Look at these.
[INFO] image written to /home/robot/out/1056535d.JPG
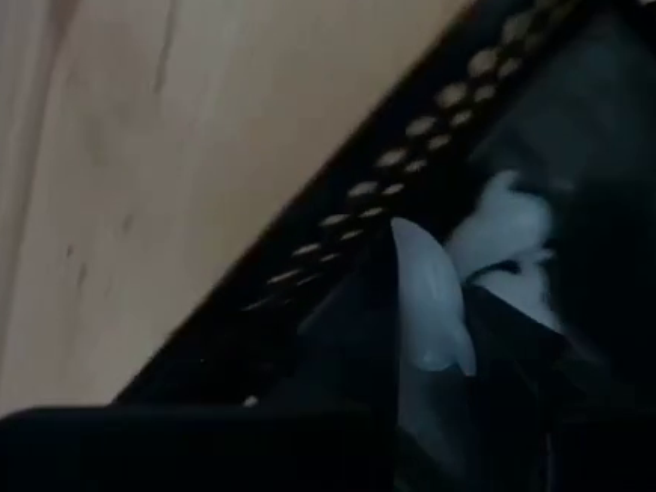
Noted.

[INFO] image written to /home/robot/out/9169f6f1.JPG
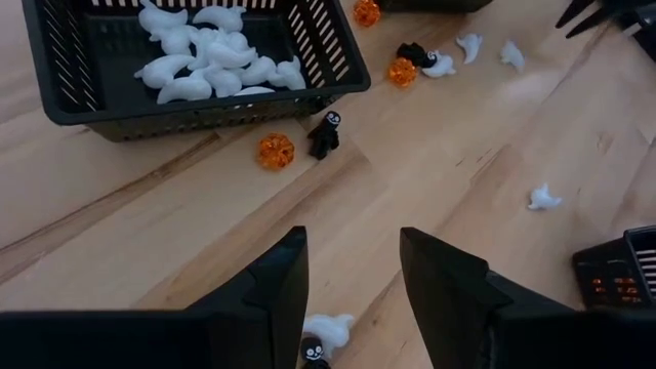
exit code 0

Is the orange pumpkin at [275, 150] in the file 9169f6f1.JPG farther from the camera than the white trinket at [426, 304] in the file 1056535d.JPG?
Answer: yes
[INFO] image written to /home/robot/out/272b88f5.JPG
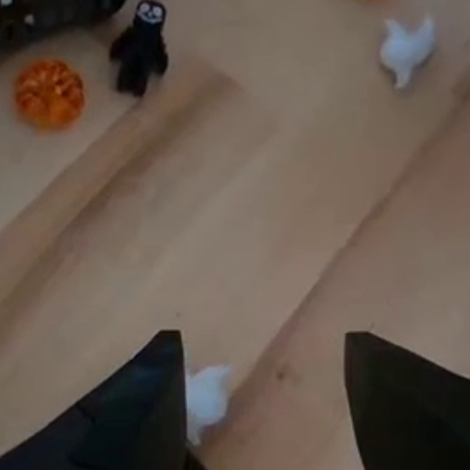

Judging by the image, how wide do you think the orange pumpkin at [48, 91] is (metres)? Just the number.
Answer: 0.024
